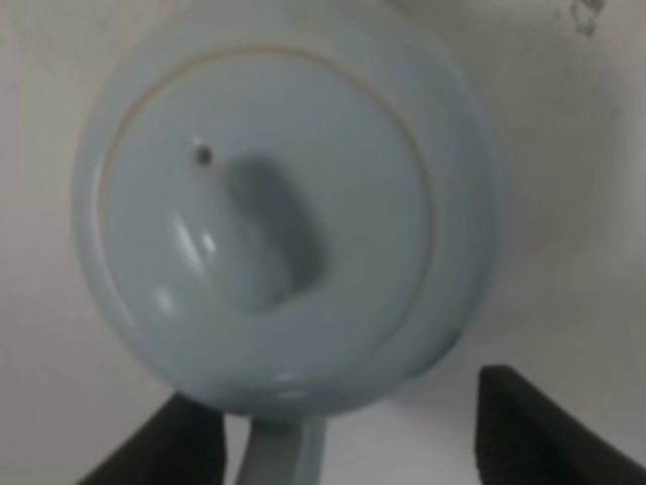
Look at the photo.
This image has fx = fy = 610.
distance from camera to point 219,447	12.2 centimeters
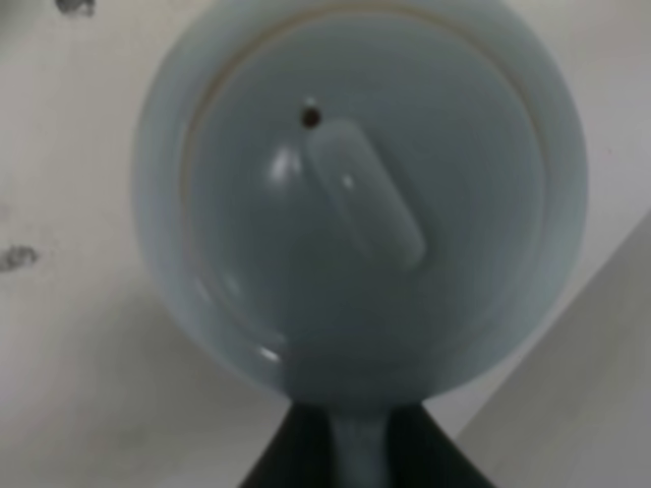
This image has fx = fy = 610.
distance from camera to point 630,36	23.6 centimeters
